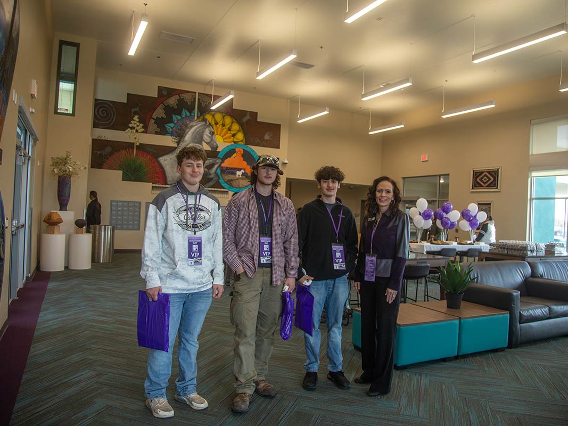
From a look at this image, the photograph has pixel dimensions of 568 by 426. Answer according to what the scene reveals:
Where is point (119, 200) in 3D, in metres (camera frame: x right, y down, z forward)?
(-4.30, -0.33, 10.29)

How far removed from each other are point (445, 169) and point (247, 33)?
7.39m

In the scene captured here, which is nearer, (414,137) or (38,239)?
(38,239)

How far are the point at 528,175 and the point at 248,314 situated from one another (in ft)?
32.0

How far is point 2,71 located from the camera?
220 centimetres

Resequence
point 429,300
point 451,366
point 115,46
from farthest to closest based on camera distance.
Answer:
point 115,46 > point 429,300 > point 451,366

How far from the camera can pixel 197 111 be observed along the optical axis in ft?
37.3

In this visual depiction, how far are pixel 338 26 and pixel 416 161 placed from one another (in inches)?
272

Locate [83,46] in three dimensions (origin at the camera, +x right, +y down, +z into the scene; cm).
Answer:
(-433, -361, 854)

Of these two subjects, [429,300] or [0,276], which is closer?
[0,276]

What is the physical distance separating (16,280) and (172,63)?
692 centimetres

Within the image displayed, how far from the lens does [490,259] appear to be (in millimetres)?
6583

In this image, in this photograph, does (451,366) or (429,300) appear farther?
(429,300)

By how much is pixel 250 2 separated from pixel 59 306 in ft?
18.0

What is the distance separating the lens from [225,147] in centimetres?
1160

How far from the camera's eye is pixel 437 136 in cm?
1224

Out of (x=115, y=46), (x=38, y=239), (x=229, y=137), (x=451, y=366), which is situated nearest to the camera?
(x=451, y=366)

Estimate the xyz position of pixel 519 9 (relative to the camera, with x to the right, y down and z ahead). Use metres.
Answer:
(3.91, -3.37, 6.37)

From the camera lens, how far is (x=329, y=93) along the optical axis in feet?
38.2

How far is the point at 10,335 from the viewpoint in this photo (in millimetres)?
3373

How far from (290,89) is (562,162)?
7.20m

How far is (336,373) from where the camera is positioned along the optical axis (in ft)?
8.96

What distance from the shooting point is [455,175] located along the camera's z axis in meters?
11.6
